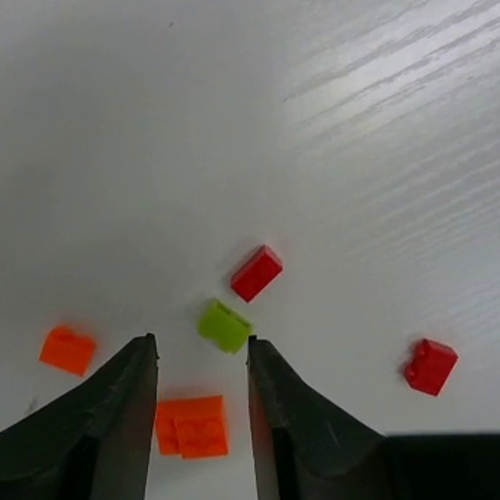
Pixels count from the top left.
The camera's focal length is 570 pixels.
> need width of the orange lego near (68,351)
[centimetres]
About 1.6 centimetres.
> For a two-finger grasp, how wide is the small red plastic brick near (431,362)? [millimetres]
13 millimetres or so.
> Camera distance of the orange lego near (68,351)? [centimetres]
It's 18.5 centimetres away.
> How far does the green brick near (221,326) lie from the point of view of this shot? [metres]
About 0.181 metres from the camera.
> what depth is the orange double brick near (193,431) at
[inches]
Roughly 7.4 inches from the viewpoint.
